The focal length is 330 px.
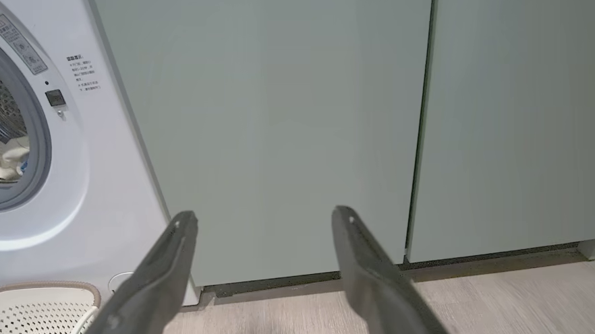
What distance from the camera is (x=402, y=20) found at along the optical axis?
1.440ft

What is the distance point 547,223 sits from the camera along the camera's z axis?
2.153 ft

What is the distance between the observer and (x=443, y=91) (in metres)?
0.495

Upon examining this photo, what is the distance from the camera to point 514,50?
0.479 metres

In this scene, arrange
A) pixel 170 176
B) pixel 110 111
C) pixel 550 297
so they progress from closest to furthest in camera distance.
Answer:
pixel 110 111 → pixel 170 176 → pixel 550 297

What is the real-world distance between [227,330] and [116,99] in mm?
482

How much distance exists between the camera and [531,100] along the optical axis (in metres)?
0.520

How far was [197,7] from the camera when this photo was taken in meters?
0.393

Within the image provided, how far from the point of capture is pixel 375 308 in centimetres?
7.7

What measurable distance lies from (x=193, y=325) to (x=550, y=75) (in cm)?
75.9

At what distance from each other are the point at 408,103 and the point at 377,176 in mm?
126

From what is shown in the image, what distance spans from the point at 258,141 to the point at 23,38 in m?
0.343

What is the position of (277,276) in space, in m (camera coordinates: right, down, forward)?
(-0.041, 0.217, 0.641)

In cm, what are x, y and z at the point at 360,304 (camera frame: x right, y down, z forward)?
(1.6, 3.5, 8.4)

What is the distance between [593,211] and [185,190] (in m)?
0.765

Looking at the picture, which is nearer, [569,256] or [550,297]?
[550,297]

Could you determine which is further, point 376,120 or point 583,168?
point 583,168

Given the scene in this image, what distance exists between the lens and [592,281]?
709mm

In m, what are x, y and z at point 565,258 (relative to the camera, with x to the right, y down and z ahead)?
(0.603, 0.206, 0.770)

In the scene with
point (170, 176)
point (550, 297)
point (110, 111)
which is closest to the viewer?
point (110, 111)

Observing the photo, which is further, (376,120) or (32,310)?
(32,310)

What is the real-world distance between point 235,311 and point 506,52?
0.659m

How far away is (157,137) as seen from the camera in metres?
0.467
